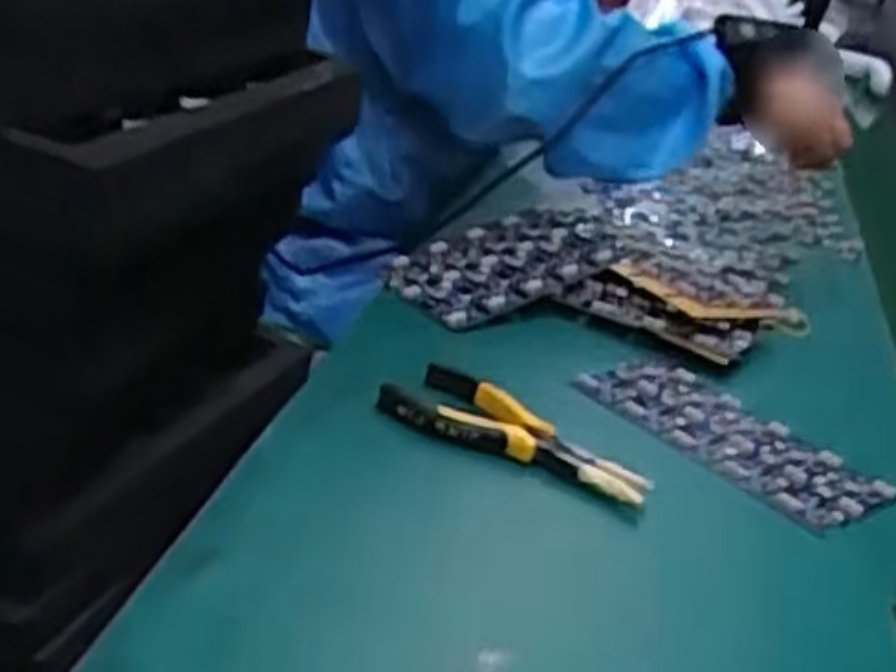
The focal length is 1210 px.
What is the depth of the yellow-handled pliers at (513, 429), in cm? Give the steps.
Edges: (382, 384), (649, 482)
True size across the view ≈ 16.4 cm
Size in pixels = sqrt((649 - 382)^2 + (482 - 384)^2) = 284 px
Depth = focal length * true size / size in pixels = 1210 * 16.4 / 284 = 69.9 cm
